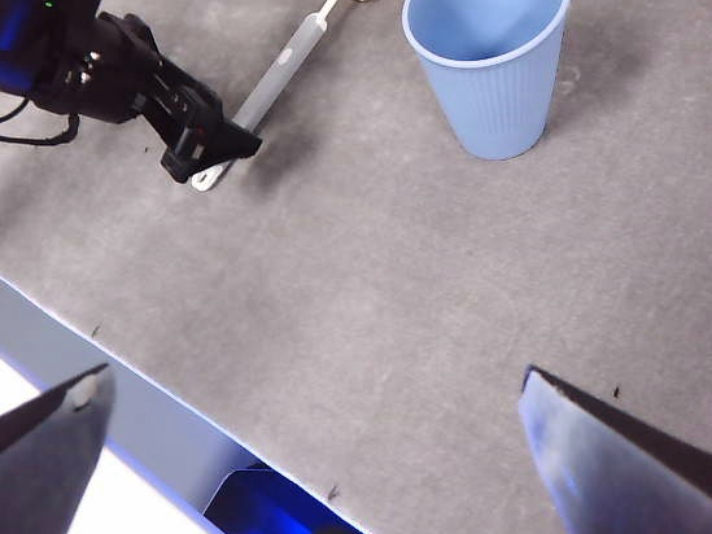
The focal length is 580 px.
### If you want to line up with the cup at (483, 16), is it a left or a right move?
right

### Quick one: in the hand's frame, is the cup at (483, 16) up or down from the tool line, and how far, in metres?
0.084 metres up

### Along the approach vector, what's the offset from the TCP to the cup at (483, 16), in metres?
0.238 metres

